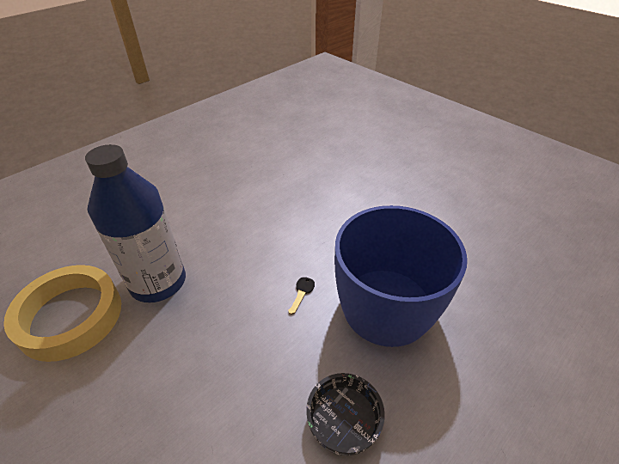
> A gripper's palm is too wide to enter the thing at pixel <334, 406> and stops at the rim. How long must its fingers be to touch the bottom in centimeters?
1.6
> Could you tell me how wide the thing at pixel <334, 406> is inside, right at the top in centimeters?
5.7
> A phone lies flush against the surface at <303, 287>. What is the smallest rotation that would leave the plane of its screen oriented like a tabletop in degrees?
2
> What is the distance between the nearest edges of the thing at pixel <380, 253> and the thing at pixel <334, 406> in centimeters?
4.2
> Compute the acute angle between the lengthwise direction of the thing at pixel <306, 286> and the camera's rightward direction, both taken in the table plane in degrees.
67
